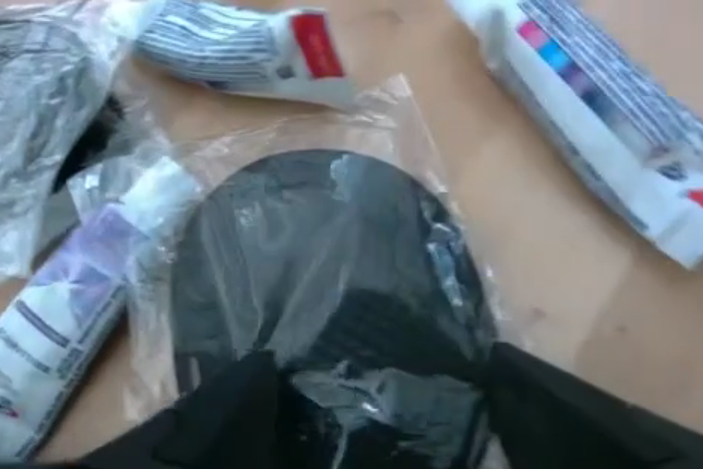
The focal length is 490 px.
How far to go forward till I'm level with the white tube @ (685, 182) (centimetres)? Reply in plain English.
The gripper's remaining advance to be level with the white tube @ (685, 182) is 1.5cm.
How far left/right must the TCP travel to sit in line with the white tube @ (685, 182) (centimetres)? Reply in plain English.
Measured sideways from the fingers, the position of the white tube @ (685, 182) is 7.0cm to the right.
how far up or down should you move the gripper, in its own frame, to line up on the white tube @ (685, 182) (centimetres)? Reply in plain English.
For the arm to point straight at the white tube @ (685, 182), its up/down shift in the end effector's frame is 3.8cm up.
